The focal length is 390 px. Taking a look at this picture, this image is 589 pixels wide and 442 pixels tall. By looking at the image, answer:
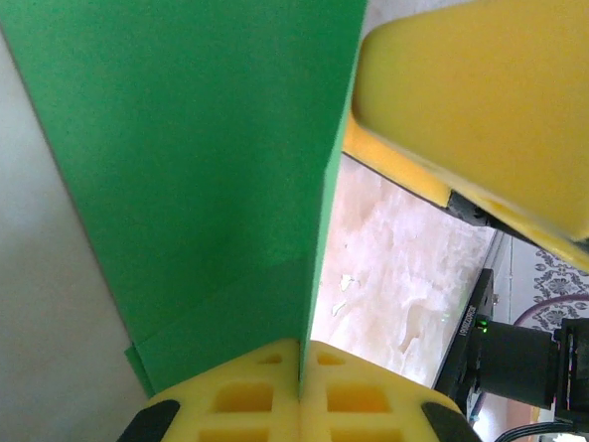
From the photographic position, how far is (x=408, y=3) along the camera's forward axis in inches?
7.39

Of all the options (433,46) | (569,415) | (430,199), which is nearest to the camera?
(433,46)

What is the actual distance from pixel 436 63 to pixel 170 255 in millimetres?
63

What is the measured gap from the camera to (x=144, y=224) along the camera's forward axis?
79 millimetres

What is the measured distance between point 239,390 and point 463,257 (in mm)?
302

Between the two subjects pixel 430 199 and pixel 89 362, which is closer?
pixel 89 362

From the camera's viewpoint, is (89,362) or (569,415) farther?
(569,415)

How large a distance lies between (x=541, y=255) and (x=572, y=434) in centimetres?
36.6

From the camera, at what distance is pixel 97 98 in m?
0.068

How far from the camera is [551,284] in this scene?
0.594 meters

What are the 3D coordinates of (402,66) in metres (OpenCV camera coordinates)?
(0.015, -0.022, 0.055)

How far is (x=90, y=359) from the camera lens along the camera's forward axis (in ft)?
0.237

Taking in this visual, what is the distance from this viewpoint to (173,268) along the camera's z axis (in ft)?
0.281

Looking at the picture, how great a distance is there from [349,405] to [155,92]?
7.0cm

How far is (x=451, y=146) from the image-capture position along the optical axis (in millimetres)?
53

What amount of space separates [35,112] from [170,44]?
2.8cm

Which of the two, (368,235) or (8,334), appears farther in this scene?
(368,235)

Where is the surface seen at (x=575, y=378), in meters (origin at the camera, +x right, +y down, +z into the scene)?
(0.207, 0.116, 0.284)

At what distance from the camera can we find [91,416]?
7.3cm

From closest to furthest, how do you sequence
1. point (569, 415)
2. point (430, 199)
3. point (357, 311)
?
point (430, 199), point (357, 311), point (569, 415)

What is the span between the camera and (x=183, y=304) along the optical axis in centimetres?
8.9

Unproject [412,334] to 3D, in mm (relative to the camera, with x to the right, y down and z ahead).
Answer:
(70, 67, 230)
